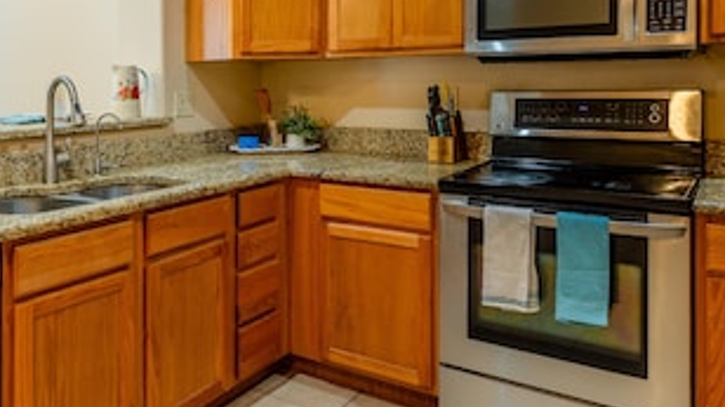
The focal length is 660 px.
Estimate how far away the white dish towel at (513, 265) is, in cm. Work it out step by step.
Endpoints: (511, 206), (511, 312)
Actual size ≈ 34.7 cm
Size in the image = 312 − 206 = 106 px
Distance = focal length × actual size ÷ size in the image = 660 × 34.7 ÷ 106 = 216.1 cm
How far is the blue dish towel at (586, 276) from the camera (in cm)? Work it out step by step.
Endpoints: (584, 213), (582, 325)
Actual size ≈ 34.6 cm
Size in the image = √((584 − 582)² + (325 − 213)²) = 112 px
Distance = focal length × actual size ÷ size in the image = 660 × 34.6 ÷ 112 = 203.9 cm
